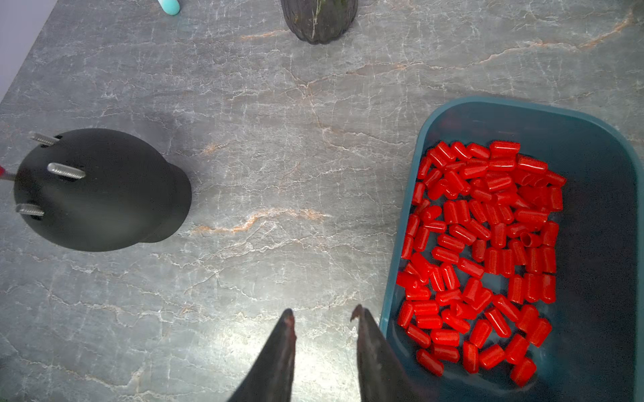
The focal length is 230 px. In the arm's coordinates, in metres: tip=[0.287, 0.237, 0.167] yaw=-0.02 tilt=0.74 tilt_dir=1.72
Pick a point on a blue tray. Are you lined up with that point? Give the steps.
Blue tray: pixel (589, 359)
Going straight down, the gripper lands at: (345, 286)
Offset right in the image ≈ 0.187 m
Offset up in the image ≈ -0.042 m
Image right, in the arm's axes = (cos(yaw), sin(yaw)) = (cos(-0.02), sin(-0.02)) = (1.000, -0.020)
Image up, in the arm's axes = (-sin(yaw), cos(yaw)) = (0.020, 1.000)
Move = offset right × image right + offset up × image up = 0.187 × (1.000, -0.020) + (-0.042) × (0.020, 1.000) = (0.186, -0.046) m
New position = tip + move = (0.287, 0.237) + (0.186, -0.046) = (0.473, 0.191) m
Length of the move = √(0.186² + (-0.046)²) = 0.192 m
Lined up (within 0.02 m)? 0.192 ≥ 0.02, so no
